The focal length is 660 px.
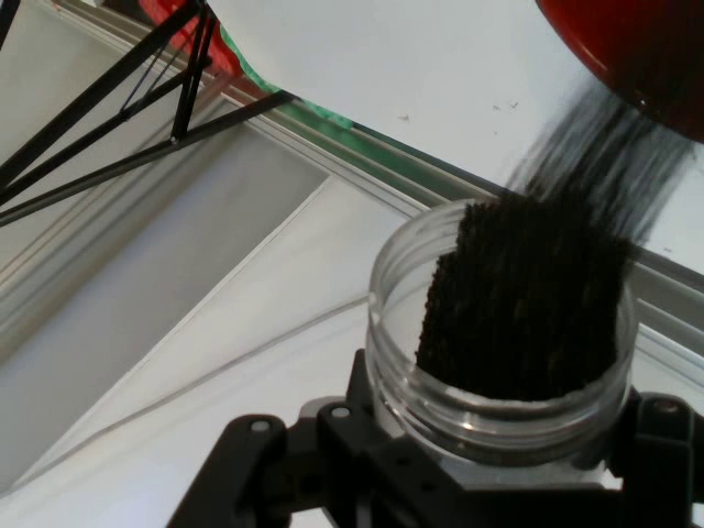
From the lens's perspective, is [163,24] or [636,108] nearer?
[636,108]

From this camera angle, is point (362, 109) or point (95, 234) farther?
point (95, 234)

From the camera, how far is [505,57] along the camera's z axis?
0.398 metres

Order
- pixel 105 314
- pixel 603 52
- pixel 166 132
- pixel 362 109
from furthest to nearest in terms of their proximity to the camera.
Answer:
pixel 166 132 → pixel 105 314 → pixel 362 109 → pixel 603 52

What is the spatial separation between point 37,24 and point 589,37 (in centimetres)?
176.5

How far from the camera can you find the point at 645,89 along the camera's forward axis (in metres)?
0.243

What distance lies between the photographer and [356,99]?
24.39 inches

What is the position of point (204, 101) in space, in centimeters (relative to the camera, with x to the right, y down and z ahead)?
(-24.5, -27.0, 110.8)

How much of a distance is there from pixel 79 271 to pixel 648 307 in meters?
0.832

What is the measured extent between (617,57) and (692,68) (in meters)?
0.025

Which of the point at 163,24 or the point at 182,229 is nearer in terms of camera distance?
the point at 163,24

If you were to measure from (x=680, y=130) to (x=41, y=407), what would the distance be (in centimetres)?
89.1

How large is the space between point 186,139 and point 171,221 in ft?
0.940

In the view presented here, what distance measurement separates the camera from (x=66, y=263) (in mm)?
1040

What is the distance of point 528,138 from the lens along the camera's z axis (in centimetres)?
44.7

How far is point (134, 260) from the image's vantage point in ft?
3.391

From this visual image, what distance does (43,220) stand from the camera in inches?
41.43

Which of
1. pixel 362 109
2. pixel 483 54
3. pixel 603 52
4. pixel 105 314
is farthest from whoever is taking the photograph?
pixel 105 314

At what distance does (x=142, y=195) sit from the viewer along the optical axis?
1083 millimetres

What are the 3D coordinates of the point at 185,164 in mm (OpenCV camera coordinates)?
(-277, -166, 1107)

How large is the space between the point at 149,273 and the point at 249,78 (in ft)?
1.146

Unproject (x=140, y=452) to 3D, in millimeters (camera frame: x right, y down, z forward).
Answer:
(-251, 223, 795)

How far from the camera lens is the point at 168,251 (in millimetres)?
1014
